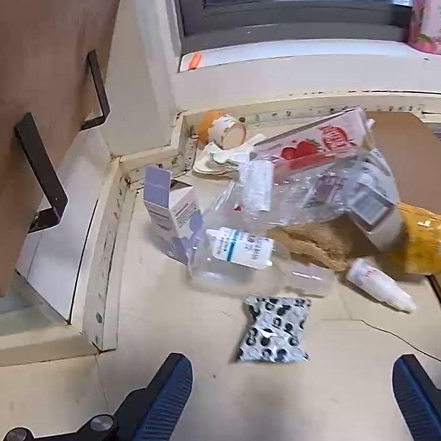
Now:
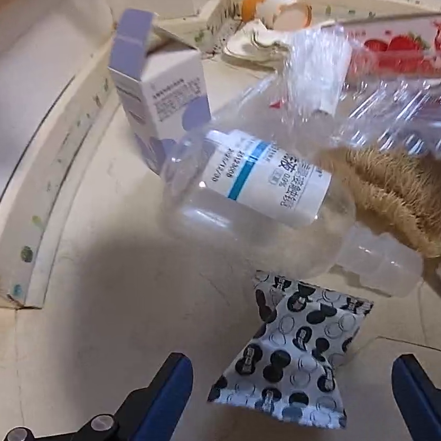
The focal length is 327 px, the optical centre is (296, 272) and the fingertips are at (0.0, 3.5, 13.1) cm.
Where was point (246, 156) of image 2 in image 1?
[230, 239]
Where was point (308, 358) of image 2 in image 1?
[281, 331]
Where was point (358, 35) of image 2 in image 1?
[277, 146]
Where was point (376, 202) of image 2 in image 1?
[301, 248]
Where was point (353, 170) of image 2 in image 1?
[286, 234]
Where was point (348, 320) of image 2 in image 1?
[299, 310]
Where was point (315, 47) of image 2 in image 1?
[252, 172]
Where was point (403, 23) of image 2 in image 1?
[302, 133]
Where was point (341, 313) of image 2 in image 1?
[294, 307]
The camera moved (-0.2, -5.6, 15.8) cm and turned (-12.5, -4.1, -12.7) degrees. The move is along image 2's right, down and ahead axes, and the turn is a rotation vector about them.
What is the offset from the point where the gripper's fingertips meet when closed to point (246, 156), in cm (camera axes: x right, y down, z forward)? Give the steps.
In image 1: (230, 239)
Lens distortion: too large to triangulate
Depth ≈ 15.4 cm
Right of the camera ≈ -2.5 cm
Down from the camera ≈ -5.8 cm
From the fingertips = (right, down, depth) - fingertips = (-2.5, -5.8, 15.4) - (0.0, 3.5, 13.1) = (-2.5, -9.3, 2.3) cm
Would the fingertips close on that exact spot? no
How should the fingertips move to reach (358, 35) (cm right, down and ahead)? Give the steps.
In image 1: (277, 146)
Lens distortion: too large to triangulate
Depth ≈ 22.4 cm
Right of the camera ≈ 5.4 cm
Down from the camera ≈ -20.5 cm
From the fingertips = (right, down, depth) - fingertips = (5.4, -20.5, 22.4) - (0.0, 3.5, 13.1) = (5.4, -24.0, 9.3) cm
Would the fingertips close on that exact spot? no
